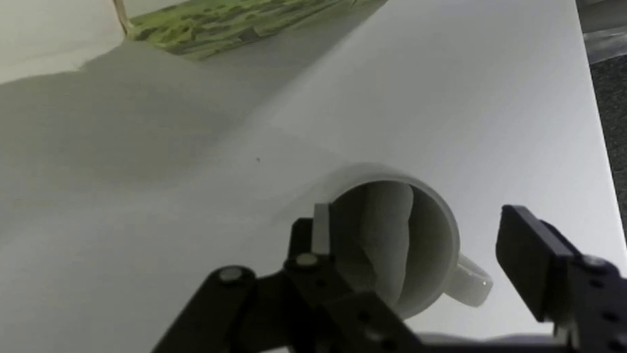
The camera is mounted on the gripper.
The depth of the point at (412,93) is 0.317 meters.
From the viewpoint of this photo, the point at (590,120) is 0.320 meters away.
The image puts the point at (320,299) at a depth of 0.108 meters.
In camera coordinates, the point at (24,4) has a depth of 0.171 meters.
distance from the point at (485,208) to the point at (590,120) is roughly 0.088 meters
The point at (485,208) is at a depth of 0.329 meters.
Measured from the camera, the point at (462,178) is 0.326 meters away.
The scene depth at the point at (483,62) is 0.314 meters.
